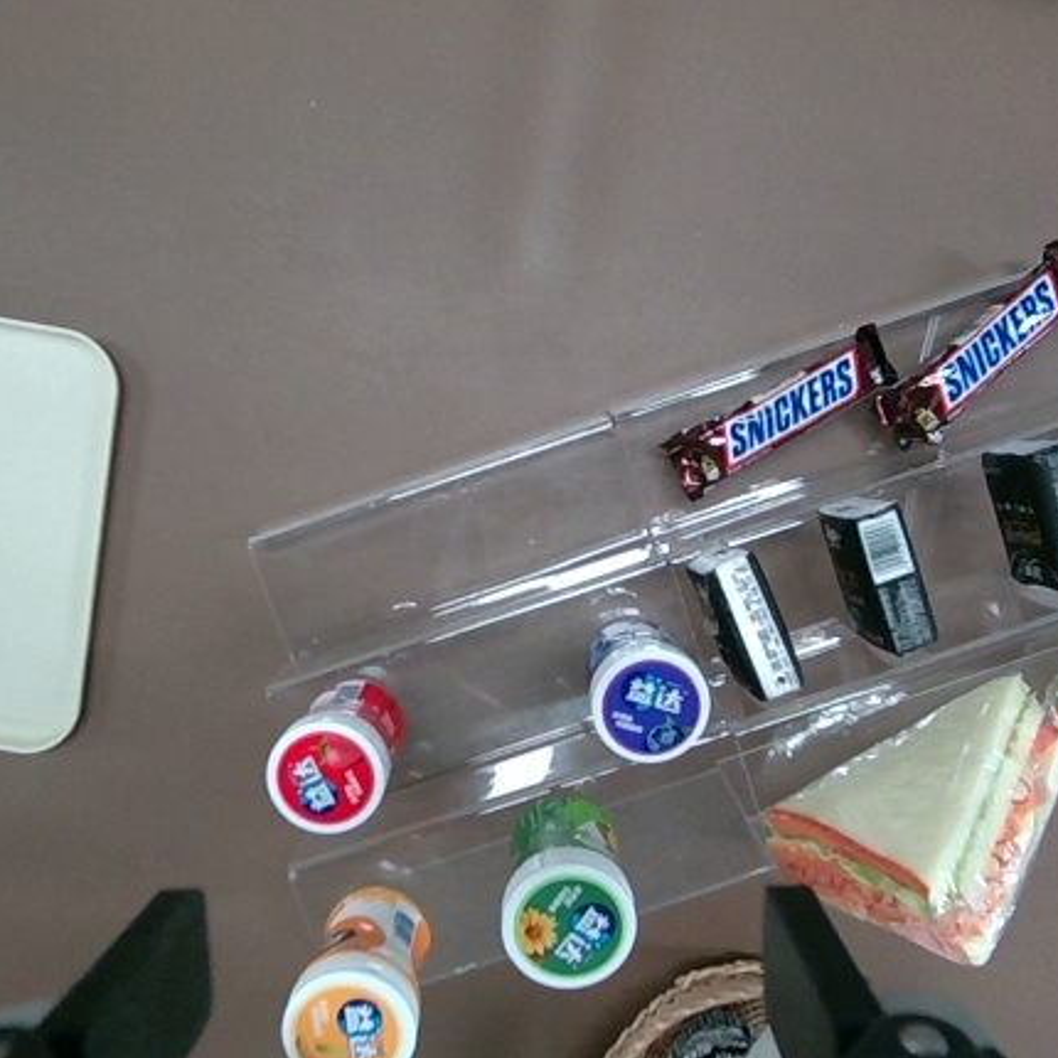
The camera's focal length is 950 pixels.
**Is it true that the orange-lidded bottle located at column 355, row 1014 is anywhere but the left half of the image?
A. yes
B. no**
B

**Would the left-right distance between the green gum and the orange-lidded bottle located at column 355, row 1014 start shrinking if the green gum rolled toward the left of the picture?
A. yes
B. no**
A

